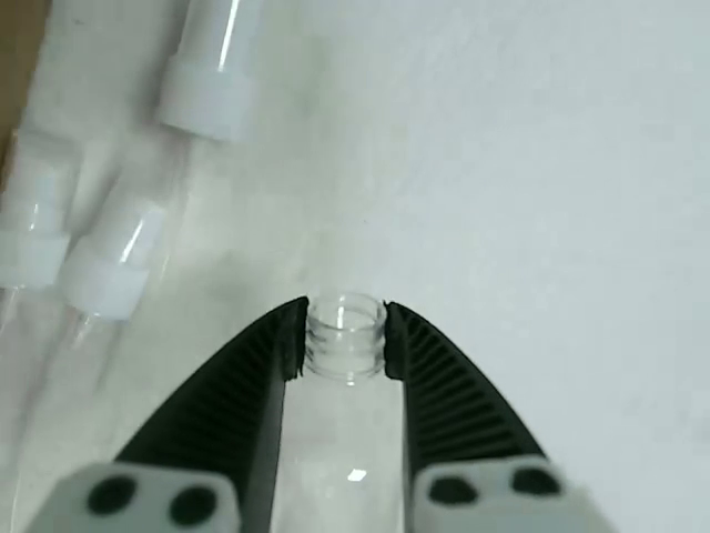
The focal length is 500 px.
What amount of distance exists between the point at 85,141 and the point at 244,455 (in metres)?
0.11

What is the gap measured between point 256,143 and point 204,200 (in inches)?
0.96

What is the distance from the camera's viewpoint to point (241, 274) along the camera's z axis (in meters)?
0.17

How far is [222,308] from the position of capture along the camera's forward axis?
0.561 ft

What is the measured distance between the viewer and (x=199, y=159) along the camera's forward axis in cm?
15.6

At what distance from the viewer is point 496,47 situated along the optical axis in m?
0.16

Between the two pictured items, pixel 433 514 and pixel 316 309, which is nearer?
pixel 433 514

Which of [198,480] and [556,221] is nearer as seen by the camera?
[198,480]

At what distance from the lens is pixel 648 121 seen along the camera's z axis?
0.564ft

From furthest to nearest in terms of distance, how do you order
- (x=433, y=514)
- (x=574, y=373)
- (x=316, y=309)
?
(x=574, y=373) → (x=316, y=309) → (x=433, y=514)

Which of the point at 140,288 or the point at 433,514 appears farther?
the point at 140,288

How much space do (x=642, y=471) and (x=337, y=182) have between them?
0.18 meters

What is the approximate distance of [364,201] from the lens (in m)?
0.16

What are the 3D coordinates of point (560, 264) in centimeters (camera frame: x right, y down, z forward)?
(7.0, -0.1, 17.8)

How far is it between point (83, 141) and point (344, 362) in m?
0.10

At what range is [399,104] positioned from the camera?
6.29 inches

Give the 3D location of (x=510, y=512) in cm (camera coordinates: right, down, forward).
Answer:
(2.1, 3.5, 7.1)

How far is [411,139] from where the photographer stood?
0.532 ft

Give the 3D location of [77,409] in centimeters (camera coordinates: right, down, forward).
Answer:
(-10.4, 5.1, 18.1)

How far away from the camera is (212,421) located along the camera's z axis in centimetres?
9.3

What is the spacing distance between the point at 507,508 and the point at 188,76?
13.4cm

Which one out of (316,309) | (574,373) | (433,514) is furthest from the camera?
(574,373)

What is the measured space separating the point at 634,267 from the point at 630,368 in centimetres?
4.2
